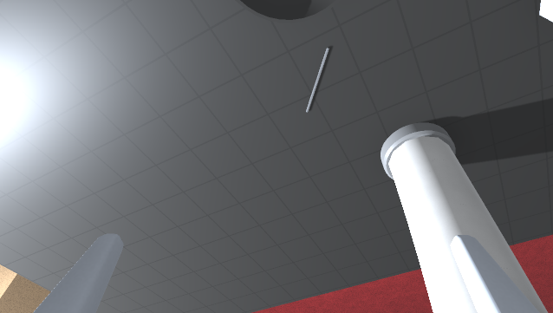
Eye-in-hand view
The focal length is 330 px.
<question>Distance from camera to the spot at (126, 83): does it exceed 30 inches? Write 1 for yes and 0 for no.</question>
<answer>0</answer>
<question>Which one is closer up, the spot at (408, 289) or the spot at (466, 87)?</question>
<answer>the spot at (466, 87)</answer>
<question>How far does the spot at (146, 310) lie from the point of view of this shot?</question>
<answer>29.2 inches</answer>
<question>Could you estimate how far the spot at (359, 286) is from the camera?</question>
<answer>86.5 inches</answer>
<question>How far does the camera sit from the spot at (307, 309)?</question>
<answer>95.1 inches</answer>
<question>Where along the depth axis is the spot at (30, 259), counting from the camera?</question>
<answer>24.6 inches</answer>
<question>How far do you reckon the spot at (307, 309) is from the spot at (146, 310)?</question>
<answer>74.9 inches</answer>
